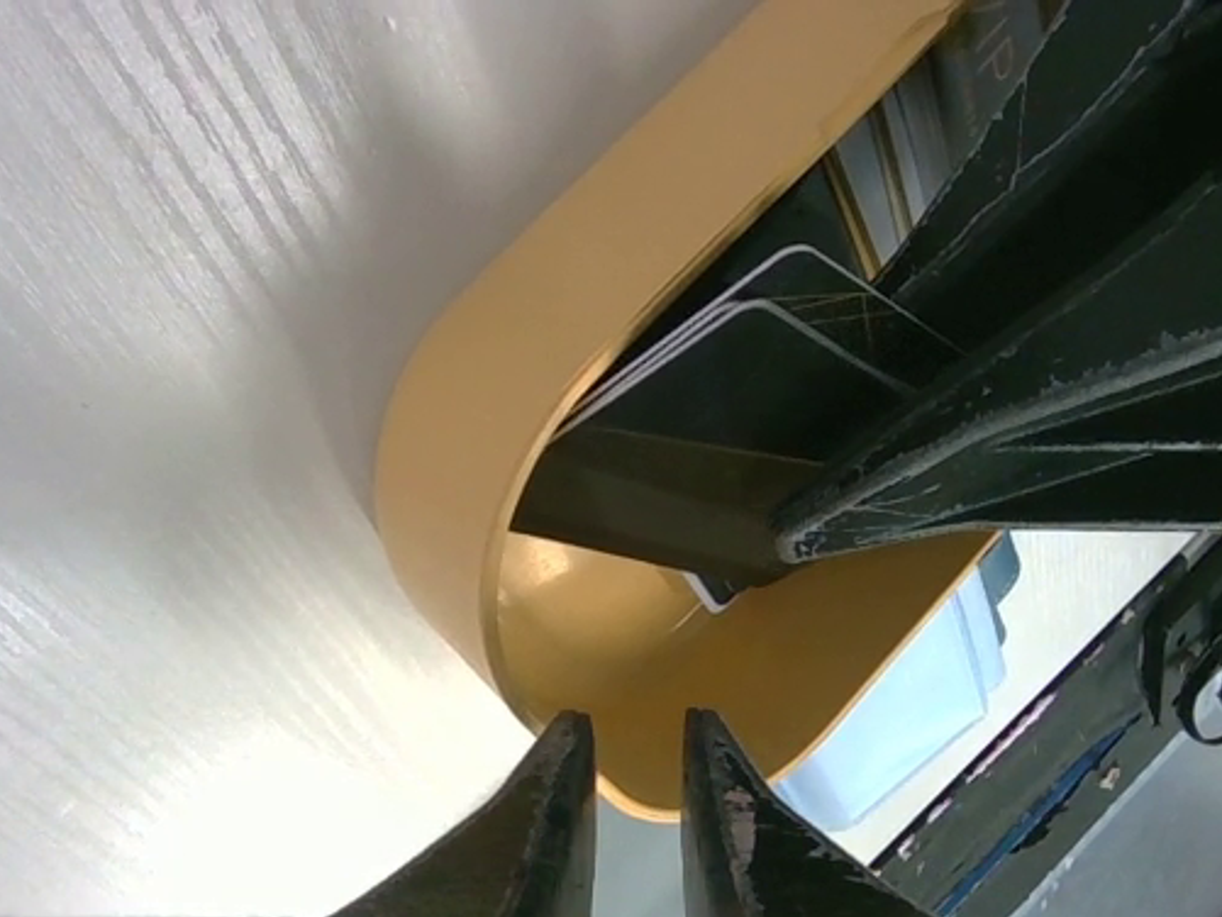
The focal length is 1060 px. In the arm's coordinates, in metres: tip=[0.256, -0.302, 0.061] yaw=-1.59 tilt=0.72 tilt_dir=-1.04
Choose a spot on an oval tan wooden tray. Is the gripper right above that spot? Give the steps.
Oval tan wooden tray: pixel (576, 623)
Going straight down, the gripper lands at: (459, 574)
Gap right in the picture ≈ 0.020 m
Gap up in the picture ≈ -0.017 m
Picture right, in the arm's axes = (cos(yaw), sin(yaw)) = (cos(-1.59), sin(-1.59)) = (-0.019, -1.000)
Picture up, in the arm's axes = (-sin(yaw), cos(yaw)) = (1.000, -0.019)
Move = gap right × picture right + gap up × picture up = 0.020 × (-0.019, -1.000) + (-0.017) × (1.000, -0.019) = (-0.017, -0.020) m
Target = tip + move = (0.256, -0.302) + (-0.017, -0.020) = (0.239, -0.322) m
Length of the move = √((-0.017)² + (-0.020)²) = 0.026 m
Lined up (within 0.02 m)? 0.026 ≥ 0.02, so no
